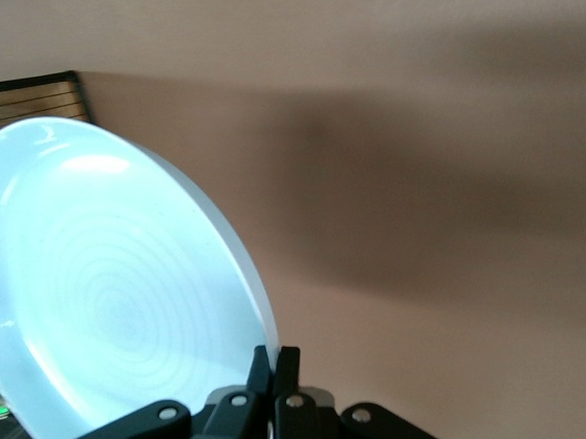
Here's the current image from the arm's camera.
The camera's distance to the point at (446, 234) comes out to 35.1 cm.
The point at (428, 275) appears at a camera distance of 37.8 cm.
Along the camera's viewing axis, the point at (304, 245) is 42.8 cm out.
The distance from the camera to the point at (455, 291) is 37.3 cm.
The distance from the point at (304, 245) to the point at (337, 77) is 17.5 cm.
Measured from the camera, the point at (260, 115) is 38.2 cm away.
